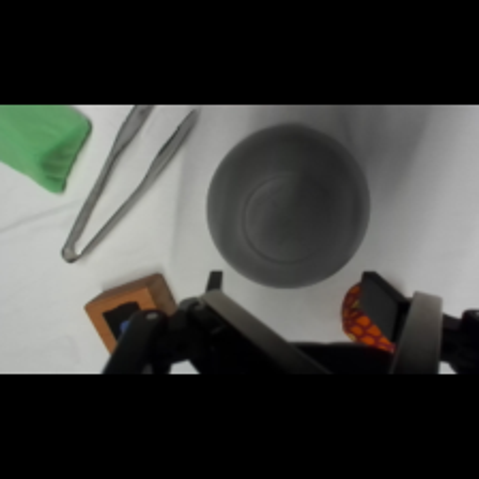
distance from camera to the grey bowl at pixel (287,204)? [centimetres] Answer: 22.7 cm
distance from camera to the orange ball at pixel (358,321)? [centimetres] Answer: 26.5 cm
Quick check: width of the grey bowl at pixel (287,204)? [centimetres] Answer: 14.8 cm
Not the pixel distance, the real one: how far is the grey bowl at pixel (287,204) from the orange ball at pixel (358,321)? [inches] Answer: 5.7 in
